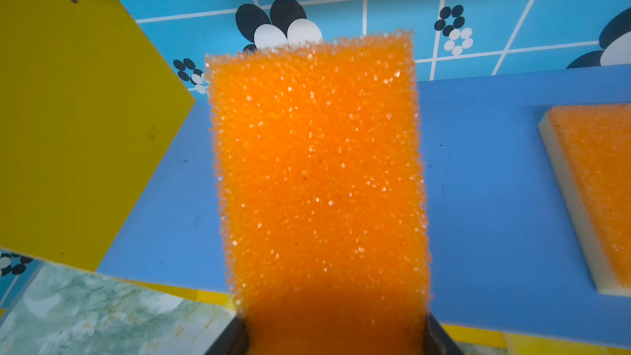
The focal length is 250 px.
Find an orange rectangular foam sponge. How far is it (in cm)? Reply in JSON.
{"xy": [603, 143], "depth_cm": 16.4}
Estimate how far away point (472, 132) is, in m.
0.211
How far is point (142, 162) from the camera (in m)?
0.250
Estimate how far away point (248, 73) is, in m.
0.086
